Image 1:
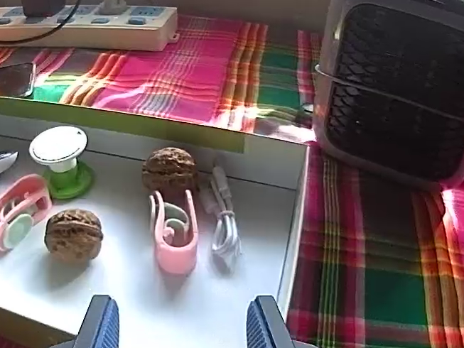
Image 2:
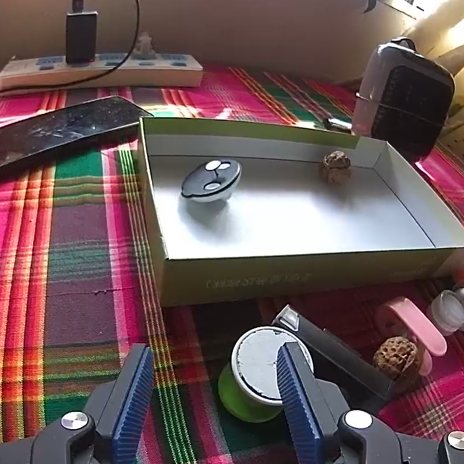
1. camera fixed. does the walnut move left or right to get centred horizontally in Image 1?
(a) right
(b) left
(a)
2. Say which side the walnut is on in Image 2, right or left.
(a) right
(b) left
(a)
